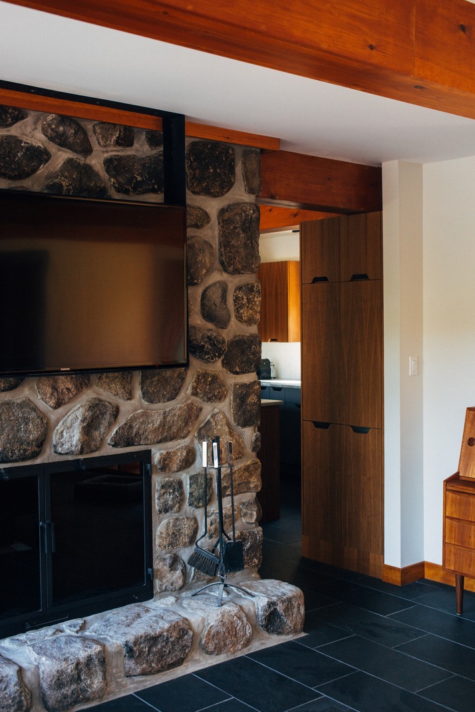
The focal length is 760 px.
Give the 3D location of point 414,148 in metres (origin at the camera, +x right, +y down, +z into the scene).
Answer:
(0.95, -1.11, 4.04)

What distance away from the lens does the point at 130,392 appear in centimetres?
334

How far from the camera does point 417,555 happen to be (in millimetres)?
4467

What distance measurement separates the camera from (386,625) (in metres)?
3.78

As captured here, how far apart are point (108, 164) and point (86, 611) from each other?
6.31 feet

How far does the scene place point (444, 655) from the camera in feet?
11.3

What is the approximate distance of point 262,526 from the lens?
5540 millimetres

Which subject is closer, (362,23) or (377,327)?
(362,23)

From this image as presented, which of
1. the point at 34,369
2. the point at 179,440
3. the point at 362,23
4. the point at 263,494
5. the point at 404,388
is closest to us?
the point at 362,23

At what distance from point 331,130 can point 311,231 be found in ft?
3.98

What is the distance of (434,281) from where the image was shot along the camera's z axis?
4436 millimetres

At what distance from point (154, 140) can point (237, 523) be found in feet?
6.14

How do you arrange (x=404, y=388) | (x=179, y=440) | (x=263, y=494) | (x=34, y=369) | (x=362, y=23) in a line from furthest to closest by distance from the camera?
(x=263, y=494), (x=404, y=388), (x=179, y=440), (x=34, y=369), (x=362, y=23)

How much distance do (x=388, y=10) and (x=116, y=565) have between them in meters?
2.46

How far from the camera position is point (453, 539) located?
3.88 metres

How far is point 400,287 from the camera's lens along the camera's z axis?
4356 millimetres

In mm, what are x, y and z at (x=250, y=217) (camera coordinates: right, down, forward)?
(65, -689, 3771)

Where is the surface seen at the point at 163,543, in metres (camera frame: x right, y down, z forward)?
(-0.34, 0.86, 3.47)

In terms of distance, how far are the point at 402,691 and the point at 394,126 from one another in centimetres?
249

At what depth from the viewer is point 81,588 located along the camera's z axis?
3260 millimetres

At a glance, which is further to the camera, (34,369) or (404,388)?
(404,388)

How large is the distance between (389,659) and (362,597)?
0.77m

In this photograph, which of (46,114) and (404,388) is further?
(404,388)
